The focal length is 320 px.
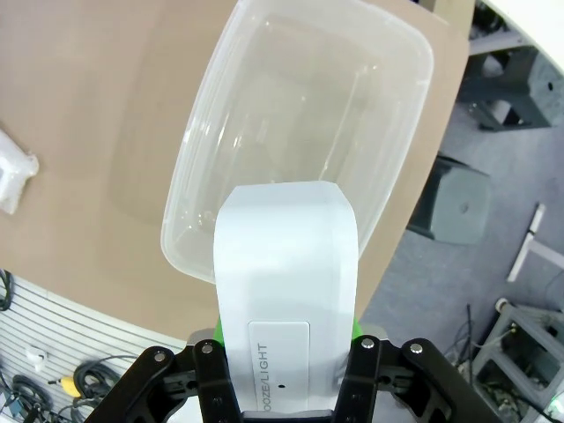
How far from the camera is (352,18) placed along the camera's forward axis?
0.29 m

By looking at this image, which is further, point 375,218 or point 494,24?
point 494,24

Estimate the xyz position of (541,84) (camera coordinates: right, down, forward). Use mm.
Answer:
(960, -495, 835)

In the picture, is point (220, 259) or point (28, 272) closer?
point (220, 259)

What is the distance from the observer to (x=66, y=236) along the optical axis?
1.331 feet

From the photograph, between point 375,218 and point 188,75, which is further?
point 188,75

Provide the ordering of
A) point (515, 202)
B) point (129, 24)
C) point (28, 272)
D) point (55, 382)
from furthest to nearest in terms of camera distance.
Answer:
point (515, 202) > point (55, 382) > point (28, 272) > point (129, 24)

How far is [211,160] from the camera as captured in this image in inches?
15.64

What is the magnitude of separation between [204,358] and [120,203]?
0.37 m

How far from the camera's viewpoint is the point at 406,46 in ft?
0.96

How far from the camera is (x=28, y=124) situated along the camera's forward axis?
13.75 inches

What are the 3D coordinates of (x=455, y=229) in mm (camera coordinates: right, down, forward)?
(598, 42, 1009)

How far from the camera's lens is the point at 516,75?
2.930 ft

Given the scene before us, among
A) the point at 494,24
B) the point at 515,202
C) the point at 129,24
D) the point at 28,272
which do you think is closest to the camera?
the point at 129,24

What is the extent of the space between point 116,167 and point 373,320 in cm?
152.3

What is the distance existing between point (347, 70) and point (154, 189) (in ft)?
0.97

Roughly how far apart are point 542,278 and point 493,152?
1.11 metres

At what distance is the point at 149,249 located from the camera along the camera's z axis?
425mm

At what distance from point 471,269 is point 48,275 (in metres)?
1.87

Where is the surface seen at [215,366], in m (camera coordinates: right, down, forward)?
(-0.022, 0.048, 0.095)

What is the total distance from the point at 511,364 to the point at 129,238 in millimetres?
2070

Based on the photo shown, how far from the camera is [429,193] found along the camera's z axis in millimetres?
989

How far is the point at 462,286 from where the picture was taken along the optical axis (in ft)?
5.30
